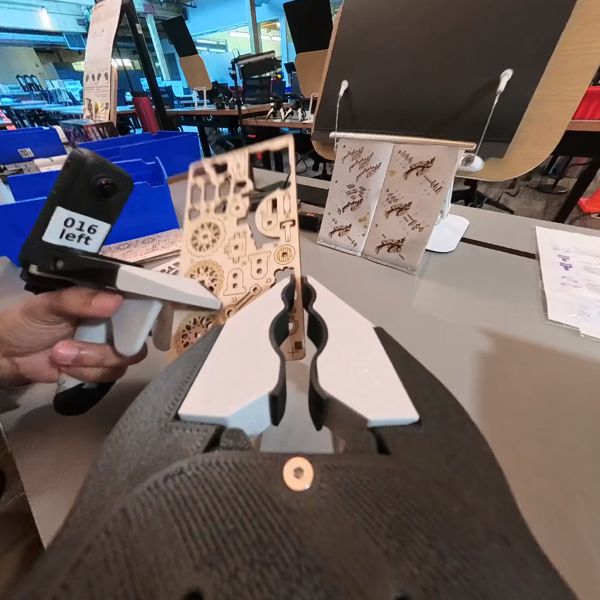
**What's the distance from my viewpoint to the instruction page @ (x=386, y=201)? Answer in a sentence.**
Its depth is about 374 mm.

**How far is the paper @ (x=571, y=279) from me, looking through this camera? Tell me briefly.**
Close to 349 mm.

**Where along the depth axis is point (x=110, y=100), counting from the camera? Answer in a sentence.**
The depth is 923 mm.

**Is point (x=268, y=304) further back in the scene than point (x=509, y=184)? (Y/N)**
N

